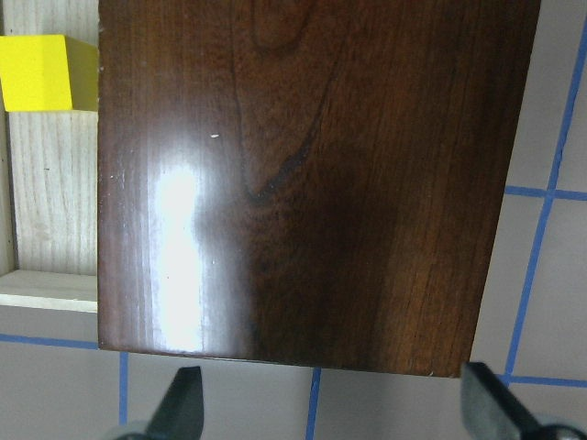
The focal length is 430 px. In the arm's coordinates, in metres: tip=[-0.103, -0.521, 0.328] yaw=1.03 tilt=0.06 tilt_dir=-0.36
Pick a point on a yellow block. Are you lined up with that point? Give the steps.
Yellow block: pixel (48, 71)
Going straight down, the gripper lands at: (313, 275)
Error right in the picture ≈ -0.179 m
Error up in the picture ≈ 0.140 m
Picture right, in the arm's axes = (cos(yaw), sin(yaw)) = (cos(1.03), sin(1.03)) = (0.515, 0.857)
Picture up, in the arm's axes = (-sin(yaw), cos(yaw)) = (-0.857, 0.515)
Move = error right * picture right + error up * picture up = -0.179 * (0.515, 0.857) + 0.140 * (-0.857, 0.515) = (-0.212, -0.081) m
New position = tip + move = (-0.103, -0.521) + (-0.212, -0.081) = (-0.315, -0.602) m
Length of the move = sqrt((-0.212)^2 + (-0.081)^2) = 0.227 m
Lined up (within 0.02 m)? 0.227 >= 0.02, so no
